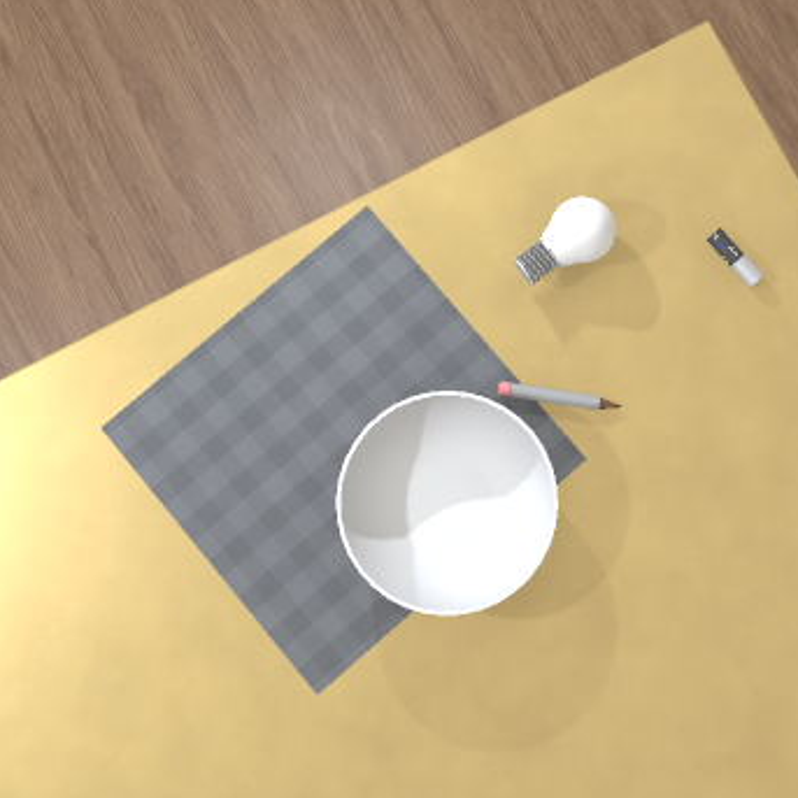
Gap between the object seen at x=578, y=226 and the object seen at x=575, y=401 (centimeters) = 7.5
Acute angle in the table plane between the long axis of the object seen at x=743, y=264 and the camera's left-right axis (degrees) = 49
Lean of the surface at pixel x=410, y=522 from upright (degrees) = 86
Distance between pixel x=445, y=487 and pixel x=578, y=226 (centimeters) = 21.9
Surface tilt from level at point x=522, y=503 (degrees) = 40
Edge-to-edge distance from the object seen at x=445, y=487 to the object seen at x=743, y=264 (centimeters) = 20.4
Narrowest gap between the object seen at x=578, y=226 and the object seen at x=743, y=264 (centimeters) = 7.3
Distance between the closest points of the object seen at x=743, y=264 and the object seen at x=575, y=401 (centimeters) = 13.4
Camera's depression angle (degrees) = 85
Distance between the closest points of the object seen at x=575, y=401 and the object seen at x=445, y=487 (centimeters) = 2.6
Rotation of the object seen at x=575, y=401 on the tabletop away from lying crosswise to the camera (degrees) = 9
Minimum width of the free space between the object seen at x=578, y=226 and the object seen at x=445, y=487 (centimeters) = 9.6
